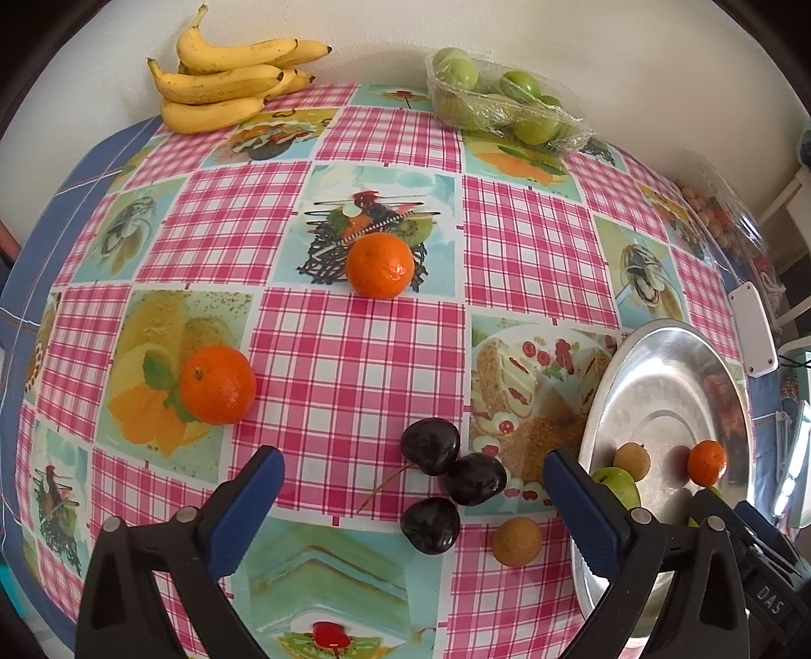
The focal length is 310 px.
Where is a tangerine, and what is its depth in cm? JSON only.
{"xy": [378, 268], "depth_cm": 15.1}
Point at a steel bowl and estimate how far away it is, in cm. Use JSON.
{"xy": [668, 394], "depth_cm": 17.9}
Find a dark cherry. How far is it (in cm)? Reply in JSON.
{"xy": [432, 522], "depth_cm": 12.2}
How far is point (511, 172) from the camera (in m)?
0.230
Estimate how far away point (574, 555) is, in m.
0.111
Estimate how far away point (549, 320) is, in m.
0.185
